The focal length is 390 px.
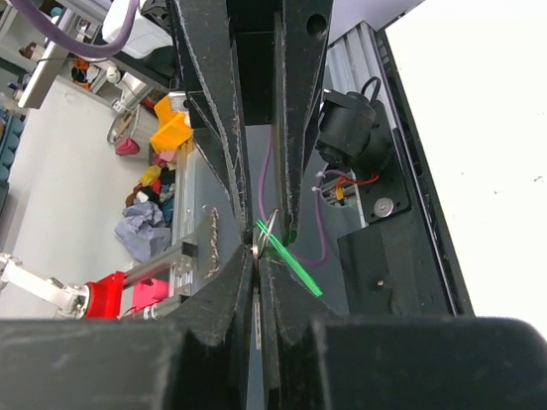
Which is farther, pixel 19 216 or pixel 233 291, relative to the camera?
pixel 19 216

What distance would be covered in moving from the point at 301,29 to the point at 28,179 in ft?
8.54

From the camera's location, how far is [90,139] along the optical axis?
8.975 feet

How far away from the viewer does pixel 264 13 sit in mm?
157

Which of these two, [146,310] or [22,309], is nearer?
[146,310]

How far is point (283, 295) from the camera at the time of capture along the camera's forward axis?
3.70 inches

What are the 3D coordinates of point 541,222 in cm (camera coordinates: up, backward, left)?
(-1.9, -42.2, -28.8)

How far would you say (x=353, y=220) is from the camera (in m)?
0.60

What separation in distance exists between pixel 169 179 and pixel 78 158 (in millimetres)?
619

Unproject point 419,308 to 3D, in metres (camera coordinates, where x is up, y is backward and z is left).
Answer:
(-0.127, -0.481, -0.179)

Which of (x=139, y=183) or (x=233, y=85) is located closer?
(x=233, y=85)

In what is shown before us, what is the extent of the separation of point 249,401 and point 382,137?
458 mm

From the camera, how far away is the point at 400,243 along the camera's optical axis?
0.53 meters

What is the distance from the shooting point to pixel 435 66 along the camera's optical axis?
23.02 inches

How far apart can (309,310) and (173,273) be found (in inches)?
33.15

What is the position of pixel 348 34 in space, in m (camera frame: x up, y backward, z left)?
(0.326, -0.743, -0.142)

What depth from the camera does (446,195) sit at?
1.666ft

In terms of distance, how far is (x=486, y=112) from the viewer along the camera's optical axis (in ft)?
1.66

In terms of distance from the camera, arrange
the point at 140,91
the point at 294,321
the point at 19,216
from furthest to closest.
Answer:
the point at 19,216, the point at 140,91, the point at 294,321

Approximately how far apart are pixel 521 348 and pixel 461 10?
68.2cm

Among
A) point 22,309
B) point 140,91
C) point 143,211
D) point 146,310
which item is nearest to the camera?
point 146,310

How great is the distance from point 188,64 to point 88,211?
2.59m

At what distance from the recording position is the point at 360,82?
2.230 ft
